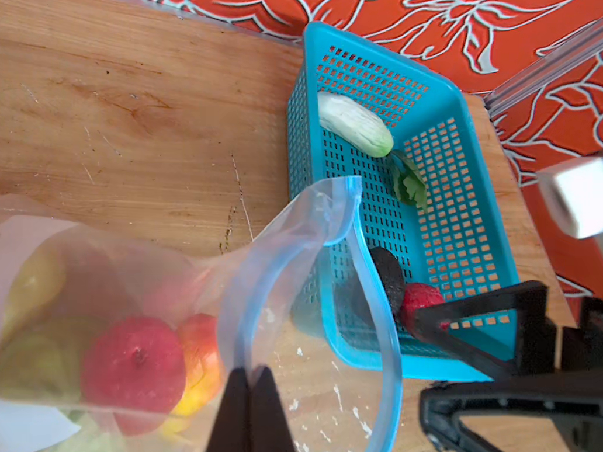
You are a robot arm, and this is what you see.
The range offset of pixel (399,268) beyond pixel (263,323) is 0.381 m.
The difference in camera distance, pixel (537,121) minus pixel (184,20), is 0.350 m.
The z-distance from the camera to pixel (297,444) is 0.393 m.
